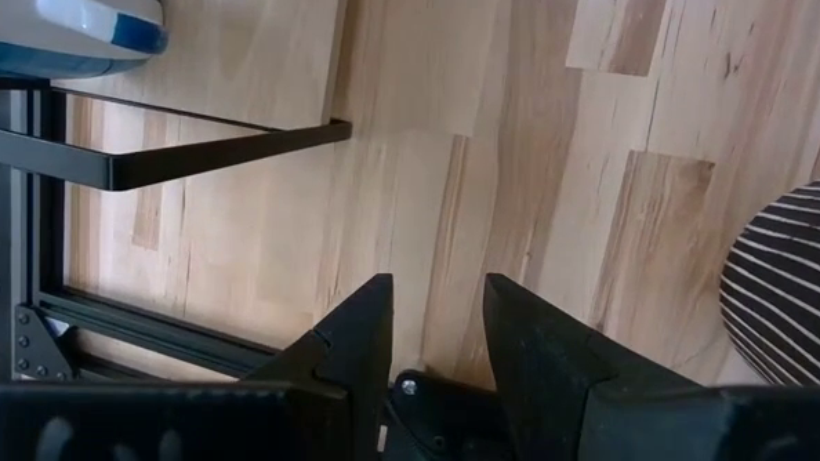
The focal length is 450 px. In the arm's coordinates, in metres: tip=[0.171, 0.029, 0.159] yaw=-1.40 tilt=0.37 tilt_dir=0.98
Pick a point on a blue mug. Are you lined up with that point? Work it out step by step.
Blue mug: pixel (61, 20)
Spot straight below the gripper: (498, 222)
Offset right in the picture ~ -0.172 m
Offset up in the picture ~ 0.096 m
Picture right, in the arm's axes = (cos(yaw), sin(yaw)) = (cos(-1.40), sin(-1.40)) = (0.170, -0.985)
Picture up, in the arm's axes = (-sin(yaw), cos(yaw)) = (0.985, 0.170)
Move = offset right * picture right + offset up * picture up = -0.172 * (0.170, -0.985) + 0.096 * (0.985, 0.170) = (0.065, 0.186) m
Target = tip + move = (0.171, 0.029) + (0.065, 0.186) = (0.236, 0.215) m
Distance to move = sqrt(0.065**2 + 0.186**2) = 0.197 m
Lined up (within 0.02 m)? 0.197 >= 0.02, so no
